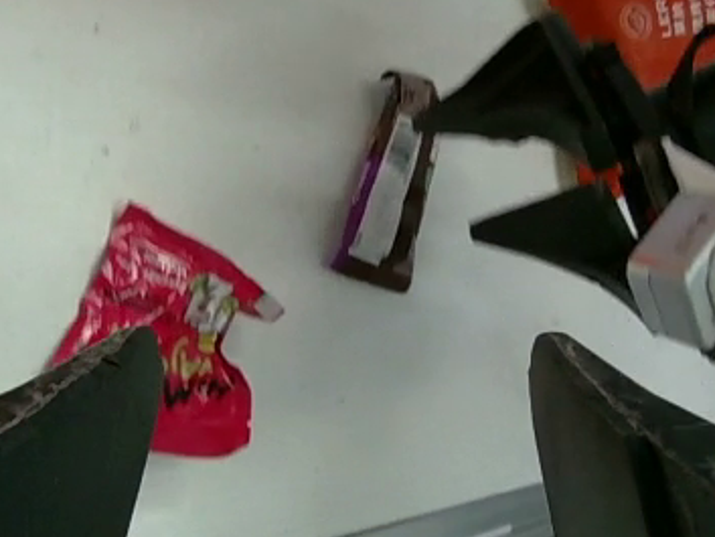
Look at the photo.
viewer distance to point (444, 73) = 508 millimetres.
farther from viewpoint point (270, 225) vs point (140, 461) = Point (270, 225).
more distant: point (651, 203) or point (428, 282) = Point (428, 282).
